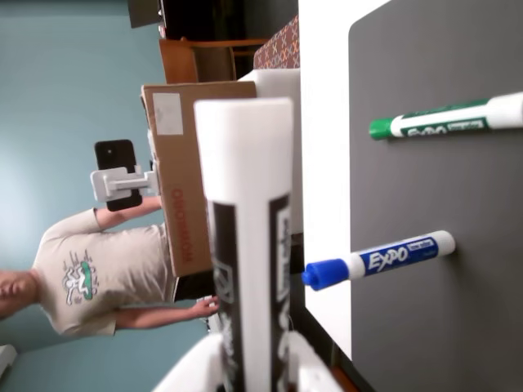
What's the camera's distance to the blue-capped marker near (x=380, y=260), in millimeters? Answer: about 186 mm
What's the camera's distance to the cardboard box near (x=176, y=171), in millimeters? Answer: about 587 mm
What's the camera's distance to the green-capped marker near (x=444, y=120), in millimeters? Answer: about 185 mm
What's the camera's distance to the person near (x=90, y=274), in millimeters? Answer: about 997 mm
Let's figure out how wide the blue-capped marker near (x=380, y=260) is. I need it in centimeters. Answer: about 1.5 cm
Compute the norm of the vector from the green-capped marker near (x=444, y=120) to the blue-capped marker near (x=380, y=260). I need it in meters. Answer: about 0.101 m
